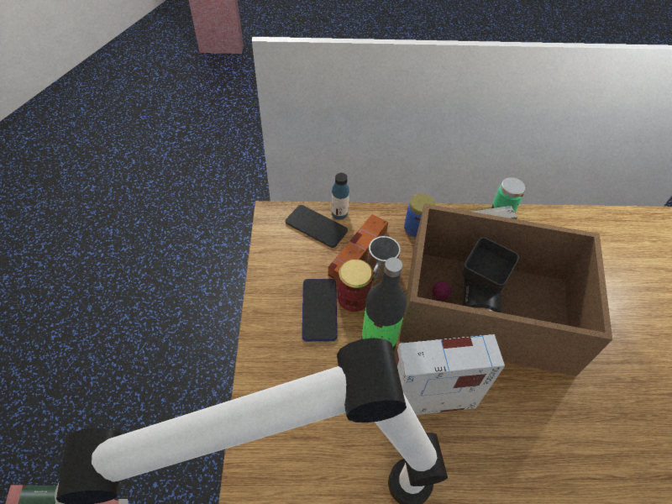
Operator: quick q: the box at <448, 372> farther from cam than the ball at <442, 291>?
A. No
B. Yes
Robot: A
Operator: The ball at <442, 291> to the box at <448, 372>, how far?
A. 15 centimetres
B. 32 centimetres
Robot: B
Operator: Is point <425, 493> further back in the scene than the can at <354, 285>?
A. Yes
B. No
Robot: B
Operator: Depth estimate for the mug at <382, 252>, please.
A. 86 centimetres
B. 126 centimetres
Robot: B
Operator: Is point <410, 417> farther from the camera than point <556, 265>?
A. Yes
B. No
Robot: B
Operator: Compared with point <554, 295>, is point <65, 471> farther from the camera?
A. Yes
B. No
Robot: B
